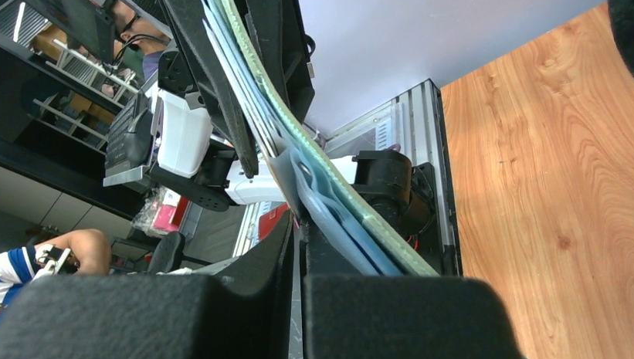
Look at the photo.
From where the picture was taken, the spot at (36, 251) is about 92.9 cm away.
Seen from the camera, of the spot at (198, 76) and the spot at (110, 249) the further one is the spot at (110, 249).
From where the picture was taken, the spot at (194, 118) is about 36.2 cm away.
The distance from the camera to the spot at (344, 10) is 57.4 cm.
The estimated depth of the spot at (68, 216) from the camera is 350.7 cm.
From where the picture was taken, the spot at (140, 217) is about 340.7 cm away.
